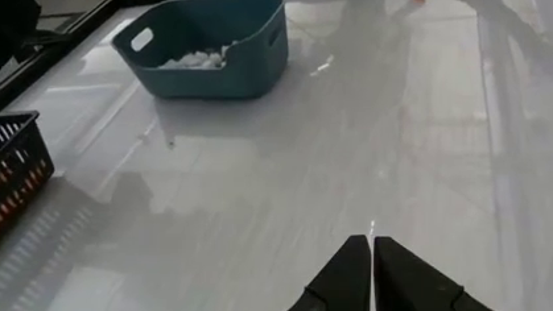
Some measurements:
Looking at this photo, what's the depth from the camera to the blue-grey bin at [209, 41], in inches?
18.5 inches

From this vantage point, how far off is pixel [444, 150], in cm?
28.6 centimetres

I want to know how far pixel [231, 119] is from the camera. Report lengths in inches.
15.0 inches

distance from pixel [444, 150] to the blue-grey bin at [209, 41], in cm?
28.7 centimetres

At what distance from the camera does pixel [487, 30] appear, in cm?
39.0 centimetres

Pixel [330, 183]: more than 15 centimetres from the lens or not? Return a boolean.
True

